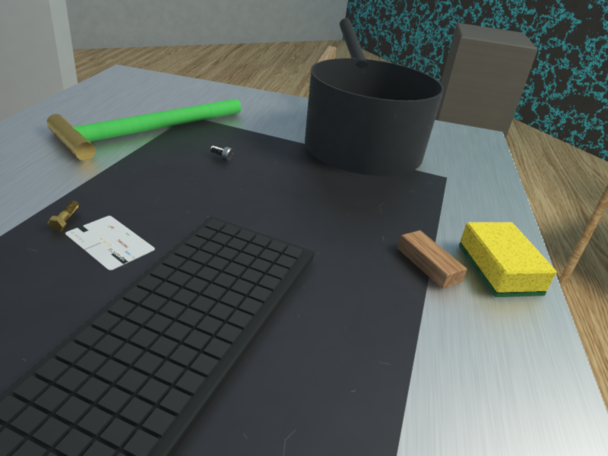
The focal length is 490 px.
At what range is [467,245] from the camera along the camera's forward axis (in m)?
0.57

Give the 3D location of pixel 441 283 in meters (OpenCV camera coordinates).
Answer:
(0.145, 0.059, 0.520)

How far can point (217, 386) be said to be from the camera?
377 mm

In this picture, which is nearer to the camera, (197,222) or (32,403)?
(32,403)

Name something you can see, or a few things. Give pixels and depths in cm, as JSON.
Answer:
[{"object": "sponge", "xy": [506, 259], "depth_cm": 52.1}, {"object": "card", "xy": [109, 242], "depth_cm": 52.4}, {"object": "bolt", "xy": [223, 153], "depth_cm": 70.1}]

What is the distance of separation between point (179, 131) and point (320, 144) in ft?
0.74

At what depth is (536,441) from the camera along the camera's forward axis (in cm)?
38.1

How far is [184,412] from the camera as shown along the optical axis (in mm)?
351

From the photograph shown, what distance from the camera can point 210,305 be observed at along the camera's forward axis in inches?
17.32

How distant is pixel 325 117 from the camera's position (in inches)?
27.89

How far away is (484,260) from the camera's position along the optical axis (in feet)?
1.77

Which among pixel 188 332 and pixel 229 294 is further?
pixel 229 294

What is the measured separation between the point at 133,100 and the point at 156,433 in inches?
26.60

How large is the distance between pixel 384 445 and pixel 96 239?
1.169 feet

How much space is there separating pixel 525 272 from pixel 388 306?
0.486 feet

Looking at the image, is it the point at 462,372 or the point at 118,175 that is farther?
the point at 118,175

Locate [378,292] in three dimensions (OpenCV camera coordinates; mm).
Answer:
(77, 66, 506)

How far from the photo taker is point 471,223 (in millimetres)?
574
